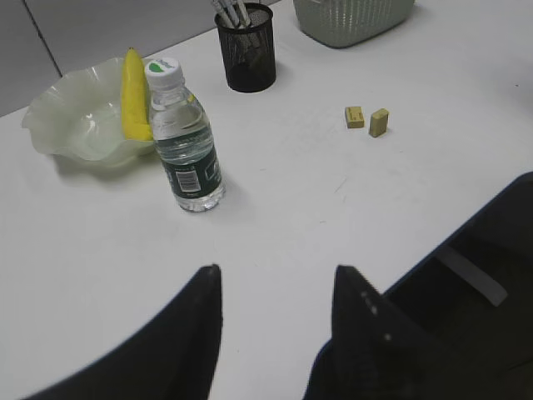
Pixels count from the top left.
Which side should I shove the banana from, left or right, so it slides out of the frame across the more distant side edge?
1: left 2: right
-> 1
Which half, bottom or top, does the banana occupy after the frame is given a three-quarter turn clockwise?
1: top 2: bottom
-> 2
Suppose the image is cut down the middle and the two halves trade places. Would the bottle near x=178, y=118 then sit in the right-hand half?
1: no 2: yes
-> 2
